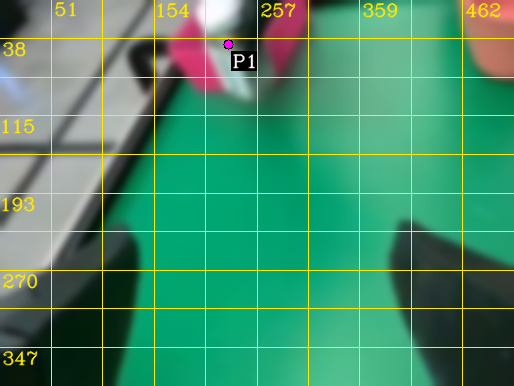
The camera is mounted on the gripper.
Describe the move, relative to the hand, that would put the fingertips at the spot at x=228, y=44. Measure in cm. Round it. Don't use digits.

Left by zero centimetres, up by two centimetres, forward by thirty-four centimetres

